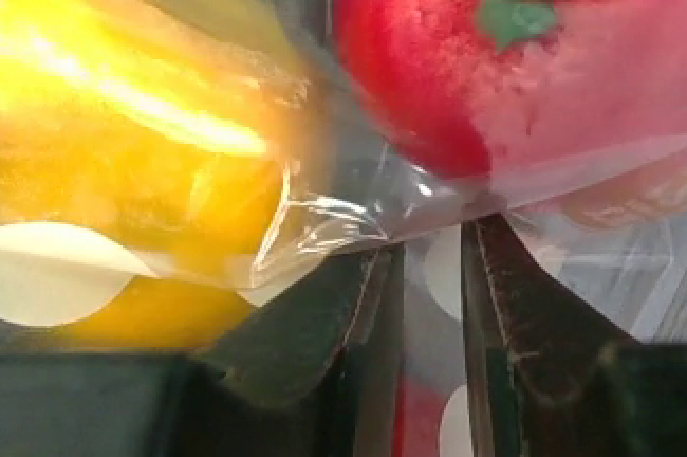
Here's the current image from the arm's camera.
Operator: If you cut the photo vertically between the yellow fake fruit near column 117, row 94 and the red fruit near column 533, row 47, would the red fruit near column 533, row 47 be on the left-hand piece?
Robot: no
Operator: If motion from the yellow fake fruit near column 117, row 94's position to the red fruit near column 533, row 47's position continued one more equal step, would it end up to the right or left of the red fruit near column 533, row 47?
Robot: right
